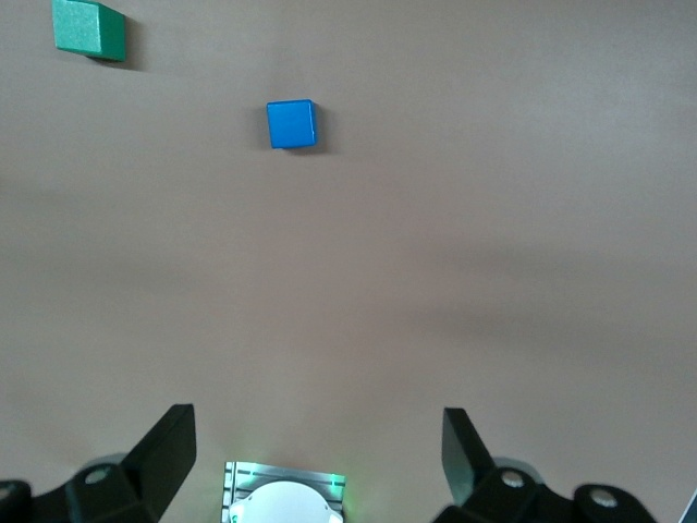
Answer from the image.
Prompt: In a top-to-bottom list of what's in the photo, would the green block seen at (90, 29) be placed after the blue block seen at (291, 117)?
Response: no

Prompt: Would a rightward swipe starting at the blue block seen at (291, 117), as seen by the camera, head toward the green block seen at (90, 29)?
Response: no

Prompt: Tapping the blue block seen at (291, 117) on its left side as the camera sees it: will that move the blue block seen at (291, 117) away from the green block seen at (90, 29)?
Response: yes

